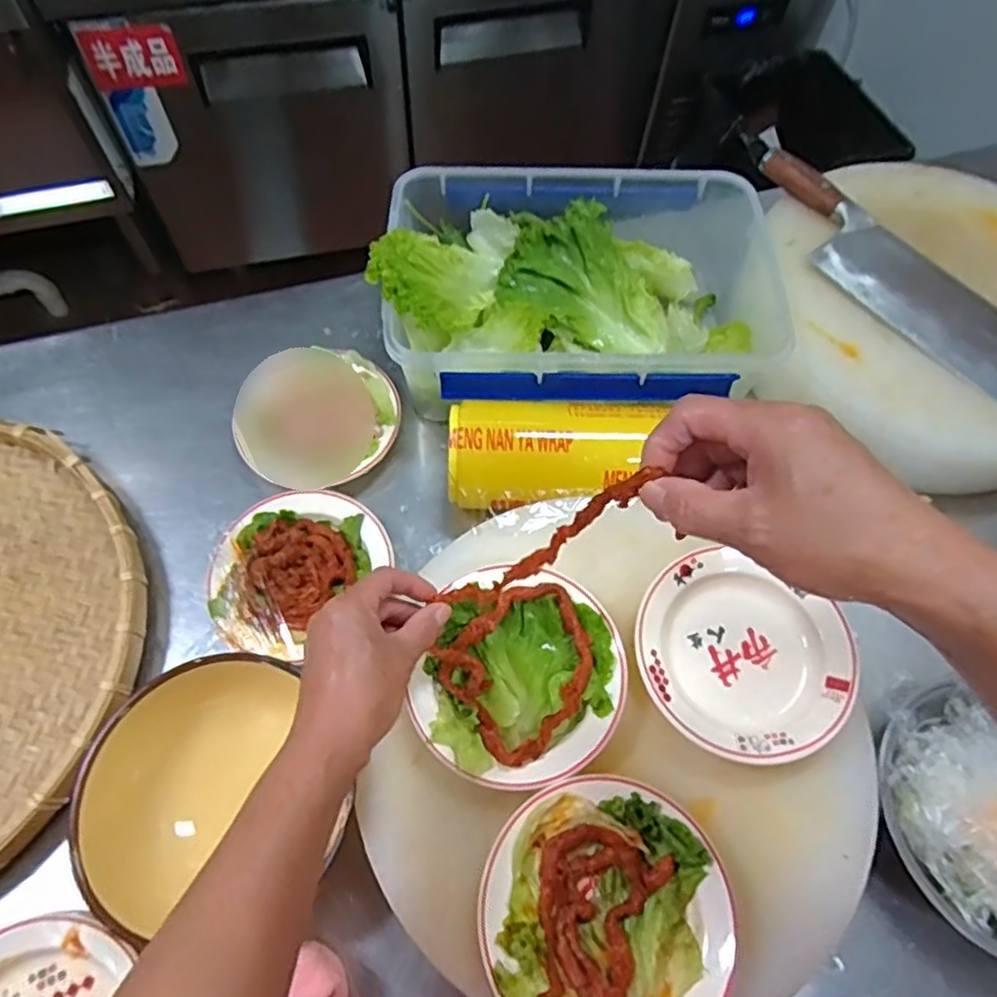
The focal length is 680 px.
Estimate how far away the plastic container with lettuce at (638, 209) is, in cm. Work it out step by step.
Endpoints: (379, 310), (781, 274)
True size ≈ 41.6 cm
Apparent size = √((781 - 379)² + (310 - 274)²) = 404 px
Depth = focal length · true size / apparent size = 680 · 41.6 / 404 = 70.0 cm
